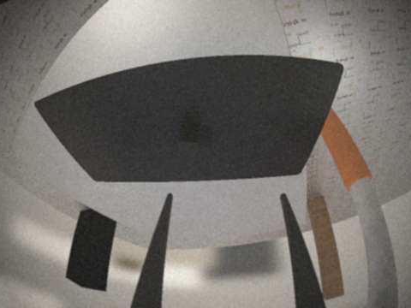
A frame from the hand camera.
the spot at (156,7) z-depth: 136 mm
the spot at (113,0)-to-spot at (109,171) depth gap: 241 mm
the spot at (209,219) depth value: 568 mm
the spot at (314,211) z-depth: 1989 mm
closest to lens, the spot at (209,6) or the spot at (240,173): The spot at (209,6)
